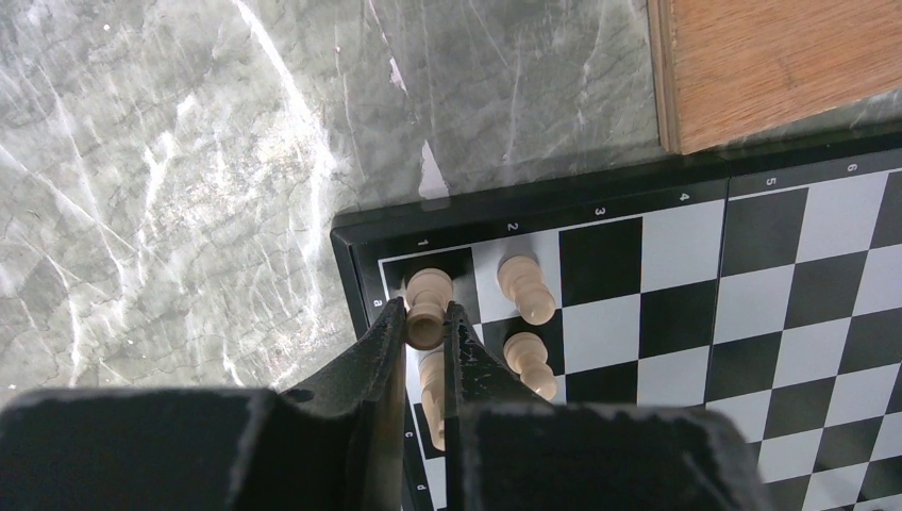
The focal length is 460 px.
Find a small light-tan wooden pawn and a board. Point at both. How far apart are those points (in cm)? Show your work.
Small light-tan wooden pawn: pixel (521, 279), depth ≈ 15.6 cm
Board: pixel (721, 270), depth ≈ 17.8 cm
Offset in the image plane ≈ 8.2 cm
Depth offset = 17.8 - 15.6 = 2.2 cm
Distance = √(offset in the image plane² + depth offset²) = √(8.2² + 2.2²) = 8.5 cm
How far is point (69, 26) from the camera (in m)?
0.135
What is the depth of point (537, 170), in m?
0.170
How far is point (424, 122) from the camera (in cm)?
15.8
